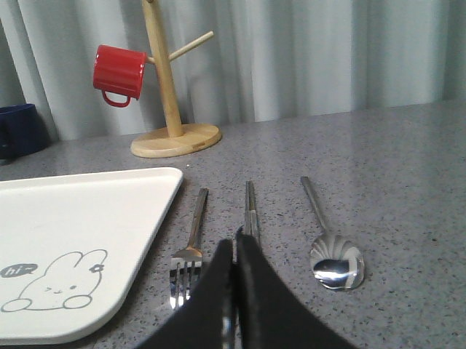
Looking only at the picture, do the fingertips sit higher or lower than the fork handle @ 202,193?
lower

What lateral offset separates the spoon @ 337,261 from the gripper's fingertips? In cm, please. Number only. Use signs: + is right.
+7.1

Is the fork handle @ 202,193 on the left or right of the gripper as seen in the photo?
left

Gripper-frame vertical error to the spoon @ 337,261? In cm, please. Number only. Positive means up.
-8.0

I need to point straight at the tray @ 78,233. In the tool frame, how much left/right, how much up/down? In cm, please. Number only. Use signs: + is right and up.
-15.3, -11.3

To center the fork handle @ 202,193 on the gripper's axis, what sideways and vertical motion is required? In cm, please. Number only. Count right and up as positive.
-3.6, -9.8

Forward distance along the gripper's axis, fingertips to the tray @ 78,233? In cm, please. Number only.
20.7

